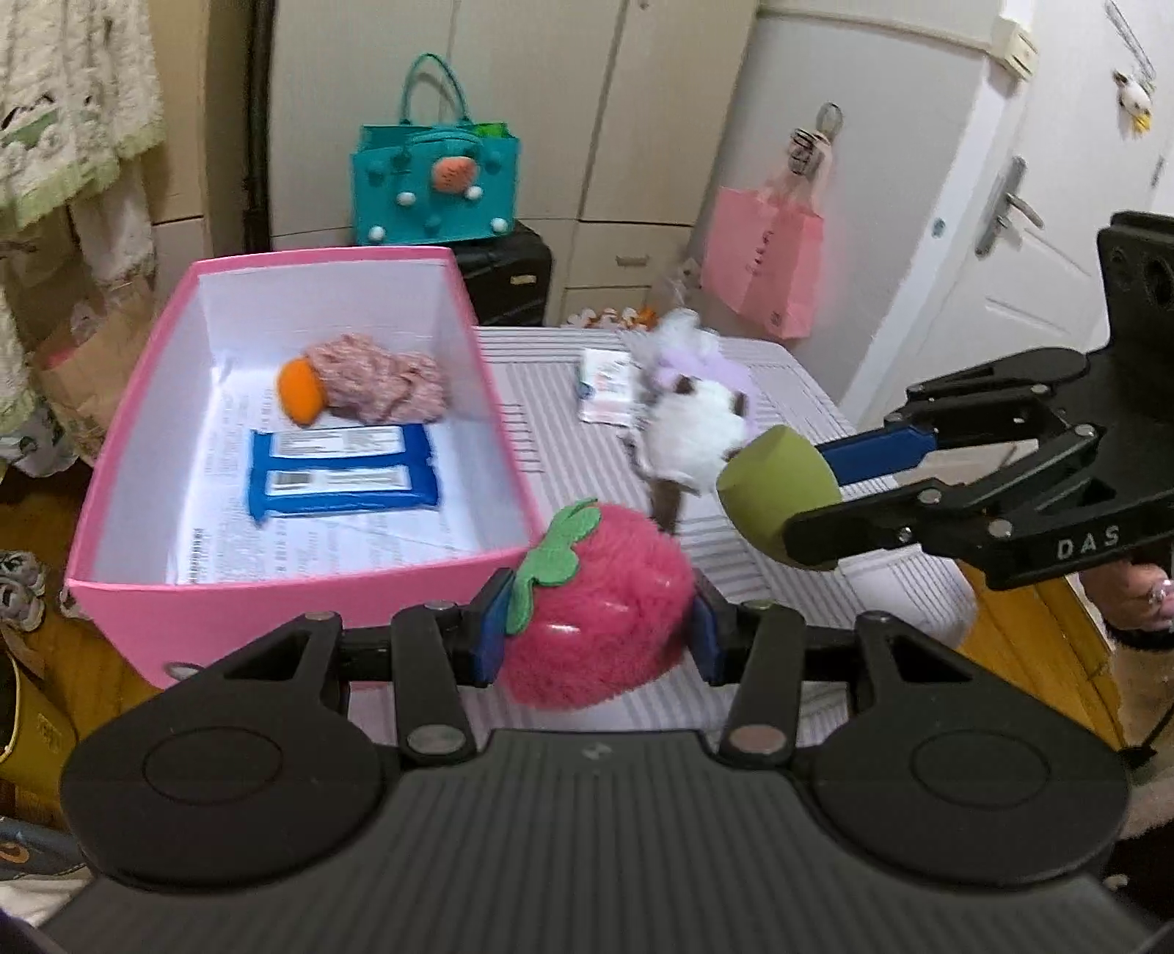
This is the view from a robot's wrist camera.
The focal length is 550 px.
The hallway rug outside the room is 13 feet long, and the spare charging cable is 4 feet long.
(1) ok so the fluffy red strawberry toy at x=597, y=641 and the striped bed at x=558, y=456, which one is further away from the camera in this shot
Solution: The striped bed
(2) Identify the one closer to the camera: the teal bag at x=433, y=184 or the orange ball at x=299, y=391.
Solution: The orange ball
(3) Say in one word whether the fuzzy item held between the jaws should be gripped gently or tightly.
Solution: Gently
(4) Which has the larger depth value, the small packet at x=607, y=376 or the white plush at x=693, y=437?
Solution: The small packet
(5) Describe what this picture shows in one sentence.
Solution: A gripper holds a fuzzy pink strawberry-like toy over a striped surface, beside an open pink box with a few items in it, while a second gripper holds a green object at the right.
(6) In the real world, how wide is the small packet at x=607, y=376? No need to be exact.
Solution: 55 mm
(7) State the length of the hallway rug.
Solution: 13 feet
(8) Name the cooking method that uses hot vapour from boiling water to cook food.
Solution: Steaming
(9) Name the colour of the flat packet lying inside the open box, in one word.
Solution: Blue
